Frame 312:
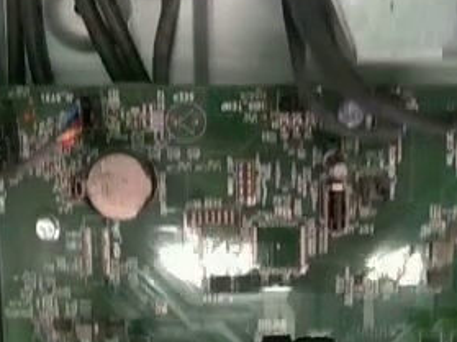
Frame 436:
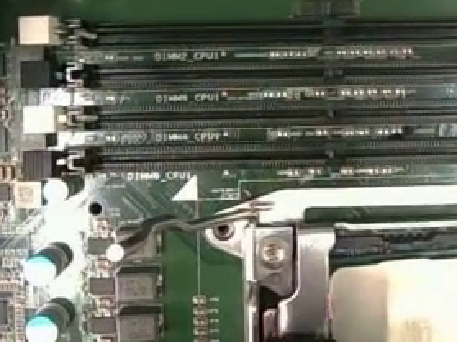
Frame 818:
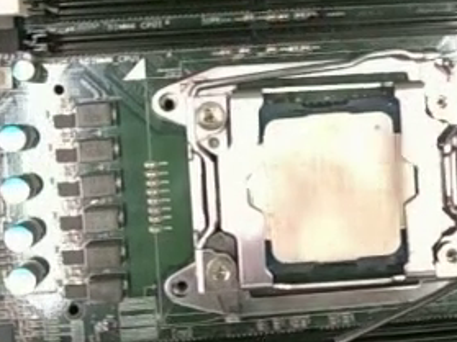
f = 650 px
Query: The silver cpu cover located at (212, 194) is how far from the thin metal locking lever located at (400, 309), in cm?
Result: About 6.8 cm apart.
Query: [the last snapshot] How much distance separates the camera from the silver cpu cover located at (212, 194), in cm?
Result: Approximately 19.4 cm.
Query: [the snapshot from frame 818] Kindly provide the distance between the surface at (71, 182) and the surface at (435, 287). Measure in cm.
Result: It's about 11.5 cm.
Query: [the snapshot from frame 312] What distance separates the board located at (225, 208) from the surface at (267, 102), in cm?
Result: approx 3.6 cm
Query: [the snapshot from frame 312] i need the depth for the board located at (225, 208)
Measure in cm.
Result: 20.4 cm, roughly.
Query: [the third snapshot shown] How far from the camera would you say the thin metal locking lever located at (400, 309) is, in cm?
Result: Close to 20.1 cm.
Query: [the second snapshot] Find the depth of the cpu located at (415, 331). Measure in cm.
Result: Close to 16.3 cm.
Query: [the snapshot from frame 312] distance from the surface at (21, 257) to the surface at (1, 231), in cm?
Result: About 1.1 cm apart.
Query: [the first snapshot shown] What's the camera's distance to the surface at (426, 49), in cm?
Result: 11.3 cm from the camera.
